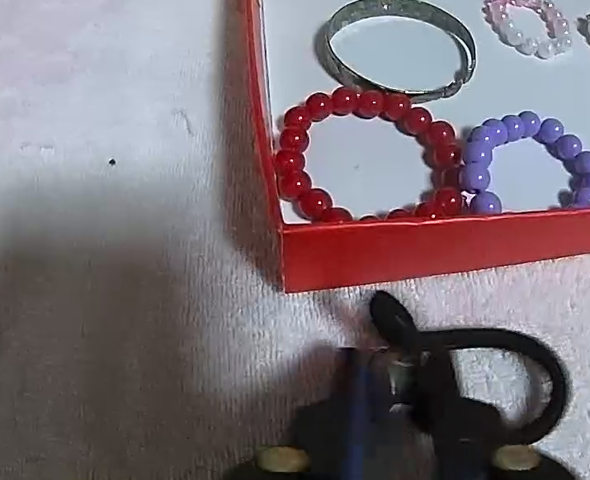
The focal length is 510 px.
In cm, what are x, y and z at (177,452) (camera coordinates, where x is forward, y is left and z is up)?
(11.9, 3.1, -5.3)

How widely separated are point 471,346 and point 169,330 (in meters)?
0.083

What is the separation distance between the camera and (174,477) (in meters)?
0.115

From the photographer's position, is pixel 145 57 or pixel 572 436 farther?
pixel 145 57

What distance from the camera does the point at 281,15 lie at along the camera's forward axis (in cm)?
20.6

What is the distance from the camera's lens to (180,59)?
0.654 feet

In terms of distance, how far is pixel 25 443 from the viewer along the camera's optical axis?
118mm

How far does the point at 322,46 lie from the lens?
192mm

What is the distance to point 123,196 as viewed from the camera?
0.529 feet

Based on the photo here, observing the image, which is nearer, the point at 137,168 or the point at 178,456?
the point at 178,456

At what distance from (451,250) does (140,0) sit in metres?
0.197

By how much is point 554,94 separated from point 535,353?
0.115 m

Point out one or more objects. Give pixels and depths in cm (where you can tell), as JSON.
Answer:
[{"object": "silver bangle", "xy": [400, 54]}, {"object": "red bead bracelet", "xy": [365, 162]}, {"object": "red box", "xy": [473, 249], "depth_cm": 12.9}]

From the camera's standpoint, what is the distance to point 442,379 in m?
0.105

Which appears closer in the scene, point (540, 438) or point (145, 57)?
point (540, 438)

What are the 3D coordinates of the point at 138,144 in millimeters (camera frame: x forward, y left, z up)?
(174, 57, 33)

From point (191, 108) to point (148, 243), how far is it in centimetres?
5.9

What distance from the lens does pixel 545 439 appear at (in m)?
0.115
